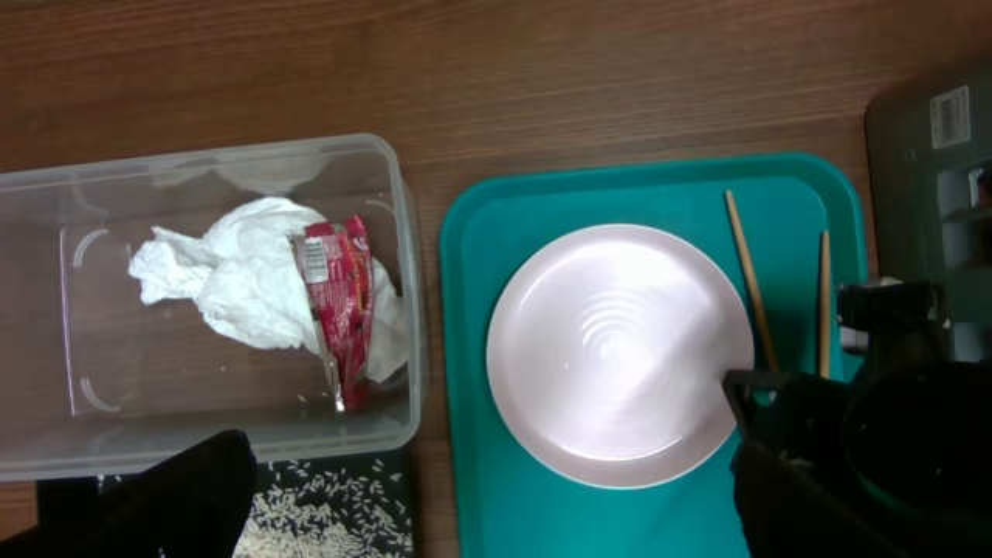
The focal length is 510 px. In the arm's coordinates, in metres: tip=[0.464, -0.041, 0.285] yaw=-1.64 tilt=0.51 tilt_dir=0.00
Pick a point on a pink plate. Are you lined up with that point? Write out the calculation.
Pink plate: at (622, 326)
Where the gripper would land: (510, 346)
Error right in the picture: about 0.083 m
Error up in the picture: about 0.016 m
Picture right, in the arm's axes = (cos(yaw), sin(yaw)) = (cos(-1.64), sin(-1.64)) = (-0.069, -0.998)
Picture up, in the arm's axes = (-sin(yaw), cos(yaw)) = (0.998, -0.069)
Move = error right * picture right + error up * picture up = 0.083 * (-0.069, -0.998) + 0.016 * (0.998, -0.069) = (0.010, -0.084) m
Target = tip + move = (0.464, -0.041) + (0.010, -0.084) = (0.474, -0.125) m
Length of the move = sqrt(0.010^2 + (-0.084)^2) = 0.085 m
Lined up (within 0.02 m)? 0.085 >= 0.02, so no
